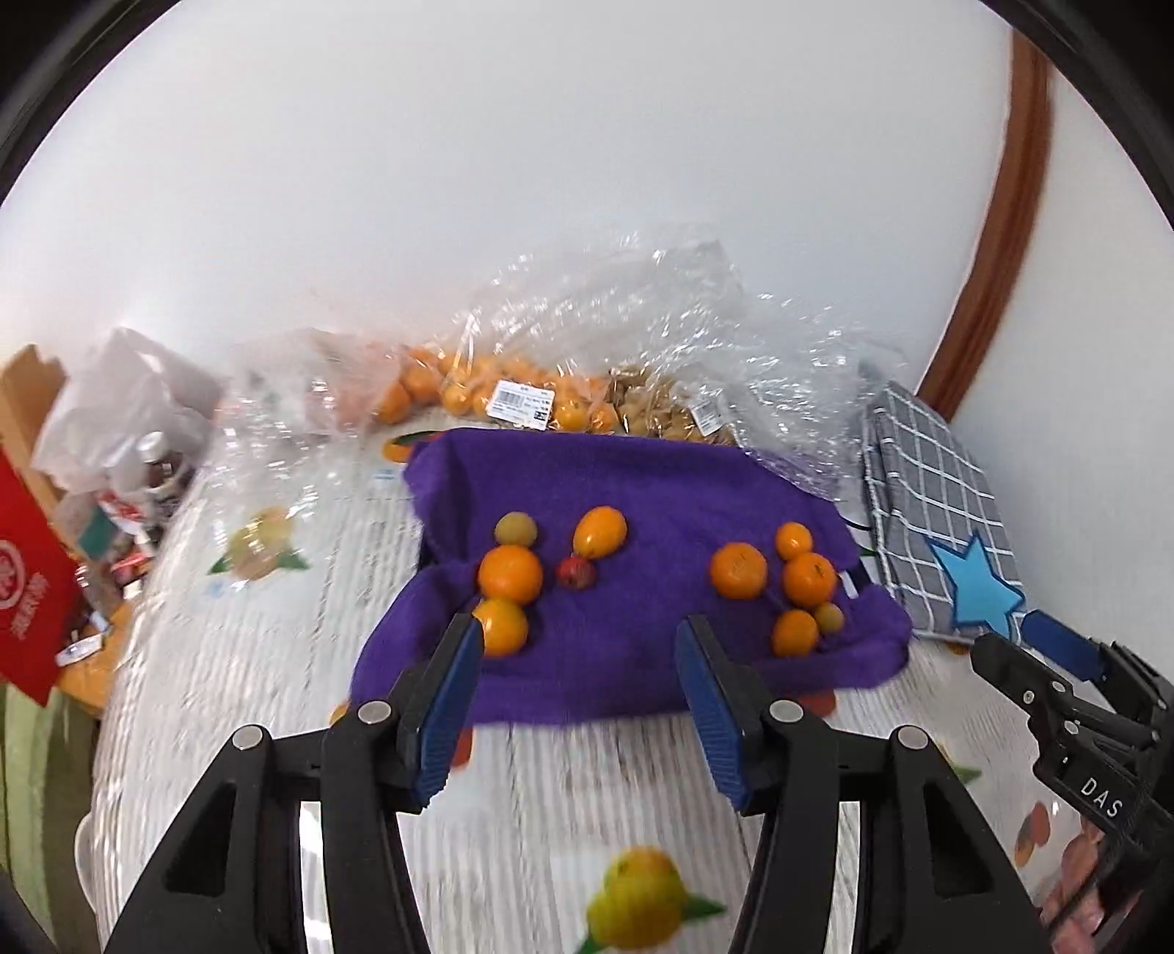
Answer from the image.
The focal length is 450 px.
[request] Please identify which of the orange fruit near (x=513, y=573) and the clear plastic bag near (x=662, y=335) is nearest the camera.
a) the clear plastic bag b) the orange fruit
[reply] b)
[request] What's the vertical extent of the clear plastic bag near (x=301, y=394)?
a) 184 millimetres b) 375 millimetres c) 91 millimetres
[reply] c)
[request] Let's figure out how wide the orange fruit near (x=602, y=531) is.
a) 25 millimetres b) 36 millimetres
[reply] b)
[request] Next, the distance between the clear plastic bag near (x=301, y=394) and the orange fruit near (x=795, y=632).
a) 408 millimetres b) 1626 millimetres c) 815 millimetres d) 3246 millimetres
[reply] a)
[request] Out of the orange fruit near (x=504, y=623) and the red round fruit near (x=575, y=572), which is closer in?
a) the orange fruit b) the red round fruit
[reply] a)
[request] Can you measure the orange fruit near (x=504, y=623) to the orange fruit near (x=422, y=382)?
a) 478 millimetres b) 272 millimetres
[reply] b)
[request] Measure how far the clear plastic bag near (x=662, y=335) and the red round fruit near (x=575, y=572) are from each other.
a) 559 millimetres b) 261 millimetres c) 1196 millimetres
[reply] b)
